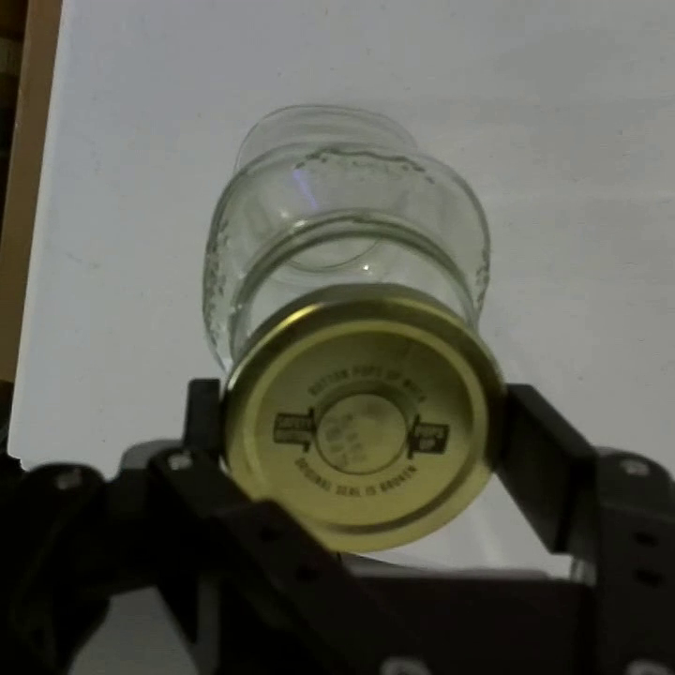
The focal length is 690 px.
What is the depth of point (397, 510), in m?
0.158
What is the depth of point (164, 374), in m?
0.364
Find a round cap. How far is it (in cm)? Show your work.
Pixel: (363, 401)
Opposite edges: (254, 339), (481, 489)
Apparent size = √((481 - 254)² + (489 - 339)²) = 272 px
Real size ≈ 6.3 cm
Distance = focal length · real size / apparent size = 690 · 6.3 / 272 = 16.0 cm
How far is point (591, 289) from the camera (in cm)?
33.1
